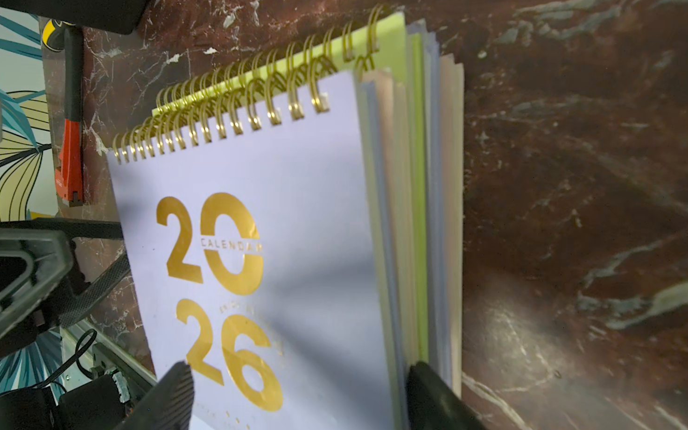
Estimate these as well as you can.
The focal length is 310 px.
Q1. Please tell me the depth of the surface at (235, 285) as seen from the camera. Use a full sentence.
A1. Along the camera's viewing axis, the surface at (235, 285) is 114mm out.

Q2. Please tell me the depth of the surface at (583, 325) as seen from the camera. Use a full sentence.
A2. Along the camera's viewing axis, the surface at (583, 325) is 132mm out.

Q3. Please tell me the depth of the surface at (414, 370) as seen from the camera. Use a full sentence.
A3. Along the camera's viewing axis, the surface at (414, 370) is 95mm out.

Q4. Please tell me the depth of the surface at (390, 19) as seen from the camera. Use a full sentence.
A4. Along the camera's viewing axis, the surface at (390, 19) is 95mm out.

Q5. Please tell me the depth of the surface at (556, 175) as seen from the camera. Use a full sentence.
A5. Along the camera's viewing axis, the surface at (556, 175) is 129mm out.

Q6. Please tell me the depth of the surface at (513, 186) as seen from the camera. Use a full sentence.
A6. Along the camera's viewing axis, the surface at (513, 186) is 136mm out.

Q7. Give me the range from the camera to the surface at (69, 110). Use a full sentence.
A7. From the viewpoint of this photo, the surface at (69, 110) is 359mm away.

Q8. Distance between the surface at (235, 285) and the surface at (69, 110) please
Use a full sentence.
A8. The surface at (69, 110) lies at a distance from the surface at (235, 285) of about 432mm.

